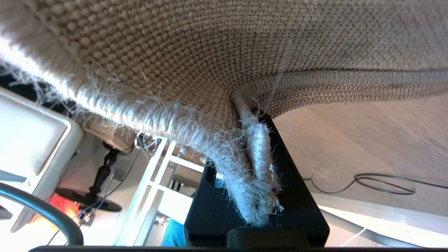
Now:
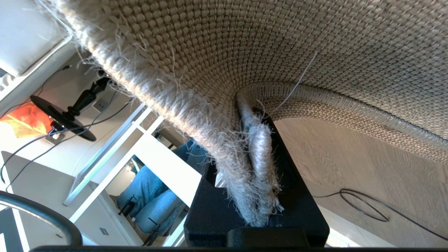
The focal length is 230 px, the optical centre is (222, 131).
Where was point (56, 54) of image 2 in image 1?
[62, 146]
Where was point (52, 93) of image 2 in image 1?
[72, 180]
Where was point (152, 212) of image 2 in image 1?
out of view
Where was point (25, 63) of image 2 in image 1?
[38, 163]
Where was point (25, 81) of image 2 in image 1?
[42, 178]
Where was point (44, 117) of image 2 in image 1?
[71, 204]
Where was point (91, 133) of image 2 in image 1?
[116, 204]
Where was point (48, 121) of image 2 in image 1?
[75, 207]
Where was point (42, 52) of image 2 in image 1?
[50, 149]
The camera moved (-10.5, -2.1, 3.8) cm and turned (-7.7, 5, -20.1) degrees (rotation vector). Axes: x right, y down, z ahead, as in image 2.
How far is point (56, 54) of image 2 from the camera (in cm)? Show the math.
Match in image 1: (62, 146)
Lens distortion: small
Without the rotation = (62, 146) rotated by (7.7, -5, 20.1) degrees = (38, 51)
Disparity in x = 38 - 56 = -18 px
Pixels from centre = 38 - 222 = -184 px
Depth = (focal length * move right - pixels from centre * move ahead) / disparity = (230 * (-10.5) - (-184) * 3.8) / (-18) = (-2415 - (-699.2)) / (-18) = -1715.8 / (-18) = 95.3 cm
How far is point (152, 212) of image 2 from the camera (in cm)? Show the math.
Match in image 1: out of view, so can't triangulate
Depth by eye ~ 123.7 cm
